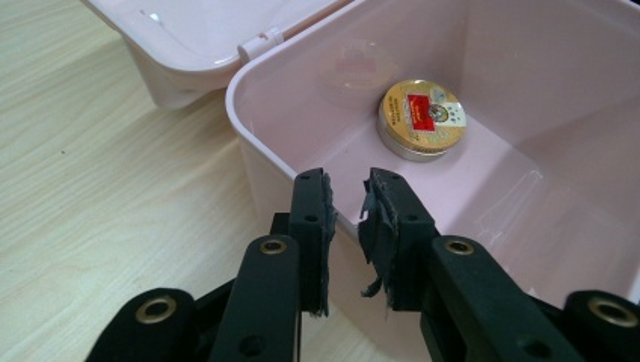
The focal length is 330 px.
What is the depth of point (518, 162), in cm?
28.1
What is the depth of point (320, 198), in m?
0.088
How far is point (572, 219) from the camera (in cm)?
25.9
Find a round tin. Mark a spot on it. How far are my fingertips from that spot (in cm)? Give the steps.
Where the fingertips would meet: pixel (347, 202), depth ≈ 11.4 cm
Round tin: pixel (423, 118), depth ≈ 26.3 cm
Ahead = object depth - fingertip depth = 26.3 - 11.4 = 14.9 cm
Right of the fingertips ≈ 7.4 cm
Down from the fingertips ≈ -5.8 cm
Total distance = sqrt(ahead^2 + right^2 + down^2) = sqrt(14.9^2 + 7.4^2 + (-5.8)^2) = 17.6 cm
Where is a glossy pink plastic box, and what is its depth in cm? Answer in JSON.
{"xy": [530, 190], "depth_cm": 26.9}
